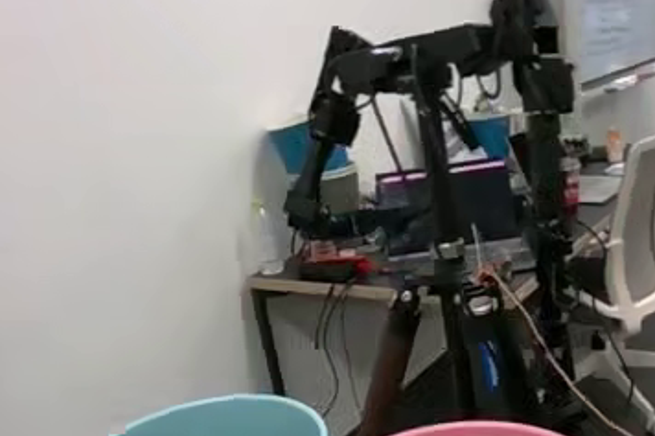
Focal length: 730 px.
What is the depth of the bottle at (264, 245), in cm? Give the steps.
Physical size ≈ 21.4 cm
Edges: (255, 199), (271, 274)
Size in the image = √((271 - 255)² + (274 - 199)²) = 77 px
Depth = focal length · physical size / size in the image = 730 · 21.4 / 77 = 202.9 cm
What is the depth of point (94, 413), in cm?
164.6
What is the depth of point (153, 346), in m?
1.764
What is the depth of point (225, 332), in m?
1.955
